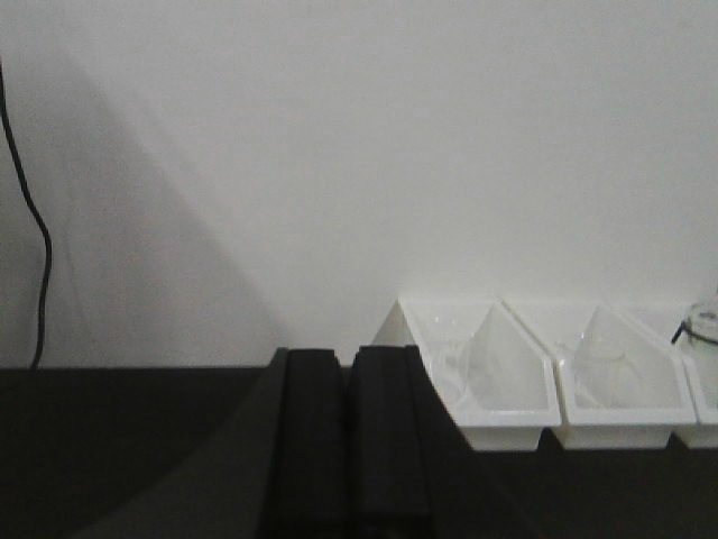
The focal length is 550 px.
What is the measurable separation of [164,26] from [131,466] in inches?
20.72

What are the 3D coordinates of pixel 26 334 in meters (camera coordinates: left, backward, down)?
(0.455, -0.792, 0.127)

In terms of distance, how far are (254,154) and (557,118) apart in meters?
0.418

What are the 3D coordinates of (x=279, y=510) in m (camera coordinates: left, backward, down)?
(0.009, -0.074, 0.035)

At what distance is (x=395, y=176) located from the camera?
768 mm

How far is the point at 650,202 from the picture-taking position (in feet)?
2.657

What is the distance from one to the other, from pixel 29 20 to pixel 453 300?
0.675 m

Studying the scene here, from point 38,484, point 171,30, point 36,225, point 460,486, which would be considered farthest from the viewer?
point 36,225

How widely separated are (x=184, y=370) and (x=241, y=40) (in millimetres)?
468

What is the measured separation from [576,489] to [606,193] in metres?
0.409

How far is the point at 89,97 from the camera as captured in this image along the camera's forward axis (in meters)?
0.713

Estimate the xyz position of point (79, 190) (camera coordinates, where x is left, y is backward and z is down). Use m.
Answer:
(0.355, -0.740, -0.072)

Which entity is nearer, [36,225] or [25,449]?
[25,449]

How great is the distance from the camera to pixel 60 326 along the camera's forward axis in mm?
788

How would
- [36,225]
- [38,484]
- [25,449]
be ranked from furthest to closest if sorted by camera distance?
[36,225]
[25,449]
[38,484]

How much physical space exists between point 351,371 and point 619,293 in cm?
85.2

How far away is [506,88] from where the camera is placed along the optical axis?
29.45 inches

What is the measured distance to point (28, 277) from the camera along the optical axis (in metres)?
0.768

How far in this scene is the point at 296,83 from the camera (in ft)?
2.381

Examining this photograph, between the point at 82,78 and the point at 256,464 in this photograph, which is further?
the point at 82,78

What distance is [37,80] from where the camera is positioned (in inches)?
27.71

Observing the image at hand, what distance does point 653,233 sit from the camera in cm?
82.4

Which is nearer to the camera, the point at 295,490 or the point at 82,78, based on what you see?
the point at 295,490
